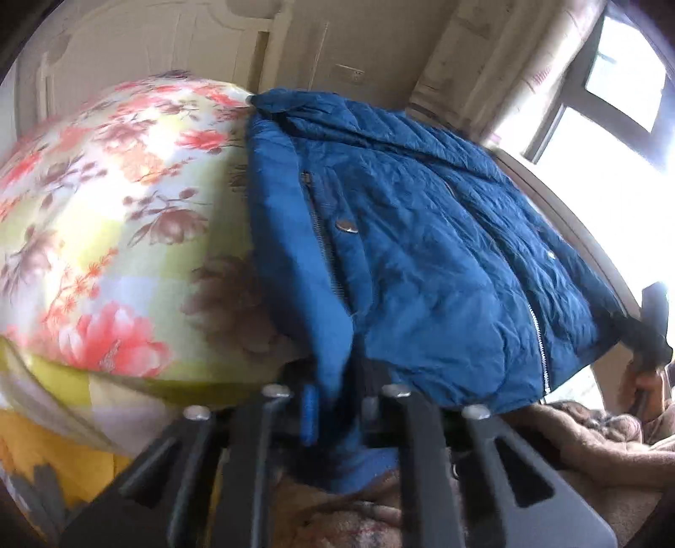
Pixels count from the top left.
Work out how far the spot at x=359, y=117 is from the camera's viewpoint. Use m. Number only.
0.334

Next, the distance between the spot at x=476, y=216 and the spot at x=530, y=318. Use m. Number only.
0.140

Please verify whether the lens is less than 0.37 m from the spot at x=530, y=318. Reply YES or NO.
YES

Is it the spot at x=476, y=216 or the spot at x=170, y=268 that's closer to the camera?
spot at x=170, y=268

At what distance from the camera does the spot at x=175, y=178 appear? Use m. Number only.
0.204

